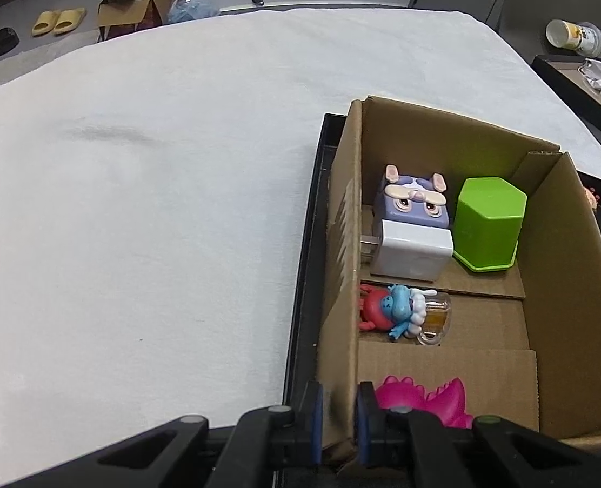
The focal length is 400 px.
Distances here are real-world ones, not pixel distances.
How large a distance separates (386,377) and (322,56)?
1.200ft

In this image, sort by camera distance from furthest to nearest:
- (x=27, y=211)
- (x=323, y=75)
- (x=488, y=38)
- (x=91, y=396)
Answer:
1. (x=488, y=38)
2. (x=323, y=75)
3. (x=27, y=211)
4. (x=91, y=396)

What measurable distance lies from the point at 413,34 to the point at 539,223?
0.367 metres

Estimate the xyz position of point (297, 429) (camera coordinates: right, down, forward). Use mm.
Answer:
(-1, 47, 95)

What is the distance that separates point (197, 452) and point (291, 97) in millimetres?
356

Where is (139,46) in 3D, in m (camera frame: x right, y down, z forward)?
(-0.204, -0.250, 0.430)

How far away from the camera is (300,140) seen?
0.343 m

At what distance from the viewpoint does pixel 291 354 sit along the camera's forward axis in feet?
0.712

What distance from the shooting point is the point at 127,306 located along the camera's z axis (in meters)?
0.247

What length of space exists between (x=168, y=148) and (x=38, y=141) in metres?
0.156

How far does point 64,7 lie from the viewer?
56.39 inches

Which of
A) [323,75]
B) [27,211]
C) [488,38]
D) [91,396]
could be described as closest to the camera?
[91,396]

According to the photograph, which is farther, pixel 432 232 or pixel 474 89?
pixel 474 89

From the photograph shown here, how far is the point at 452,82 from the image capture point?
42.7 centimetres

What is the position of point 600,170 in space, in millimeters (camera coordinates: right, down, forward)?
(348, -101, 372)

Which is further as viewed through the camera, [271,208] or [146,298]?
[271,208]

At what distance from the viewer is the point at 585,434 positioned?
0.159 meters

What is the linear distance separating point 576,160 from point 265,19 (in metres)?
0.423

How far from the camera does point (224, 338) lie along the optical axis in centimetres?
23.7

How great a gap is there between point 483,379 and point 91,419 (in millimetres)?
243

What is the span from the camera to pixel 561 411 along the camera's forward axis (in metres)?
0.187

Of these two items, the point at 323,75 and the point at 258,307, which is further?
the point at 323,75

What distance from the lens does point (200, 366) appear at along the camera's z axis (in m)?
0.226
